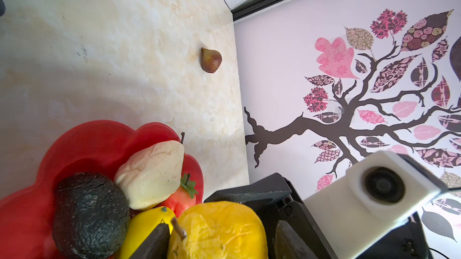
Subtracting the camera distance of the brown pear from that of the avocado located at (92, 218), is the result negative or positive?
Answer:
negative
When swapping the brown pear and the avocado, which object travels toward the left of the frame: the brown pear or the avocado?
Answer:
the brown pear
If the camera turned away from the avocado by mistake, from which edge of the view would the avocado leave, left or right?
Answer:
left
